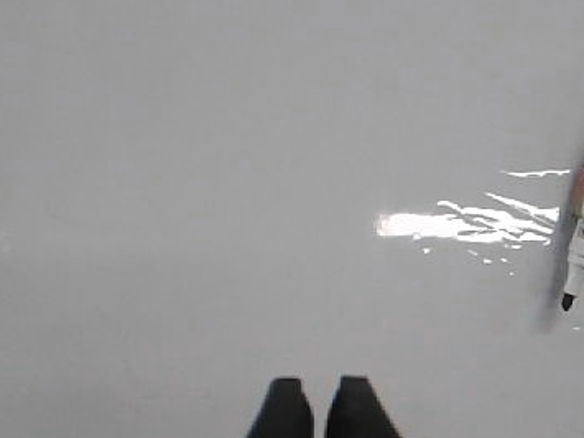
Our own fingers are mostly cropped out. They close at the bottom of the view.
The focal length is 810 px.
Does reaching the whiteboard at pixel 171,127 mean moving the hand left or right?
Left, judging by the image.

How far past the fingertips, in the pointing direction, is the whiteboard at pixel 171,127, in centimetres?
28.8 cm along the approach axis.

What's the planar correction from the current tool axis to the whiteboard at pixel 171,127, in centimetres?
You'd move 6.8 cm left and 3.1 cm down.

